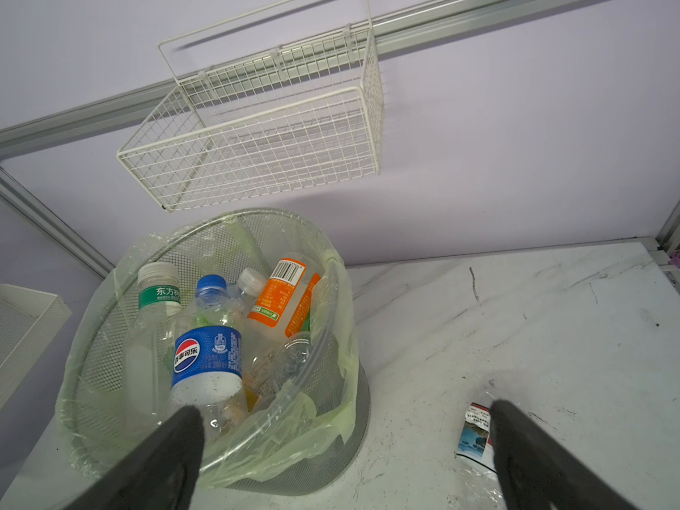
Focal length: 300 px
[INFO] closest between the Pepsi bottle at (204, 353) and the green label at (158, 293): Pepsi bottle
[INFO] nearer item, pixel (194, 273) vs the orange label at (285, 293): orange label at (285, 293)
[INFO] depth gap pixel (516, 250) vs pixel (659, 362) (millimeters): 179
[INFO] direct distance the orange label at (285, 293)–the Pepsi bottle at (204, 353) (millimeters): 100
